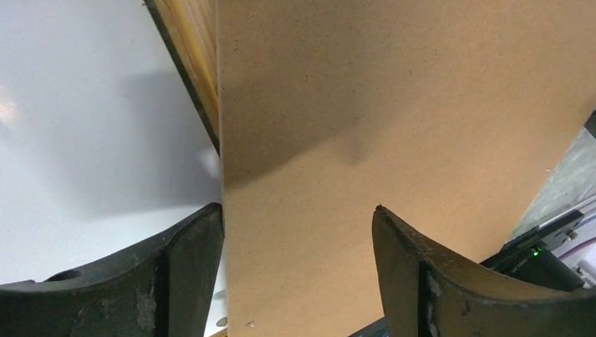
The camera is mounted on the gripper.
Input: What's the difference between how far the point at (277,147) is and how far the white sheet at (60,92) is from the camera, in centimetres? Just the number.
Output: 3.9
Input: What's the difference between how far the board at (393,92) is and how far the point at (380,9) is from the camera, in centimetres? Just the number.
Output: 3.0
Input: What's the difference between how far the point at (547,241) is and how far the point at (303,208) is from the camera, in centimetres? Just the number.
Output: 25.0
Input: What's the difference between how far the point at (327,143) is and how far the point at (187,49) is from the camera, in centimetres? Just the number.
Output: 4.4
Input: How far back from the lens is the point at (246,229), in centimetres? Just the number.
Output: 17.4
